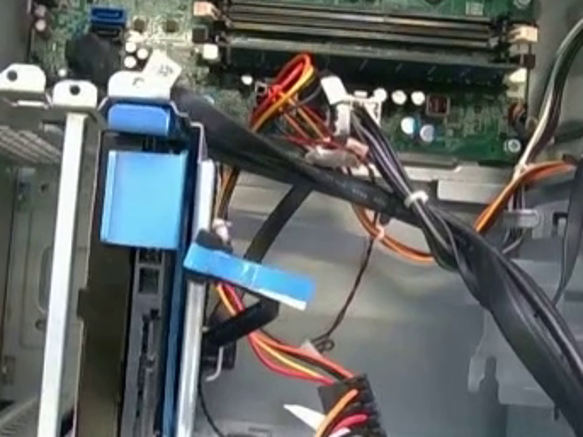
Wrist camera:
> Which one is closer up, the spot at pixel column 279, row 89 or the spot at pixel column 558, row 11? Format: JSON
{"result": "spot at pixel column 279, row 89"}
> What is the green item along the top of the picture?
A circuit board
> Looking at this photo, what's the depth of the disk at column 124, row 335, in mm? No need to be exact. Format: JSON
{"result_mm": 185}
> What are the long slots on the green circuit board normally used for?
Holding memory modules
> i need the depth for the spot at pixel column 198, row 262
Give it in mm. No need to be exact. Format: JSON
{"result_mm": 170}
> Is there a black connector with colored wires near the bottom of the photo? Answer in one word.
Yes
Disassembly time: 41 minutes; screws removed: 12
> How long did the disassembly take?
The disassembly took 41 minutes.
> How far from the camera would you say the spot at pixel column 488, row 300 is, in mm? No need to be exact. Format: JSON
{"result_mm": 240}
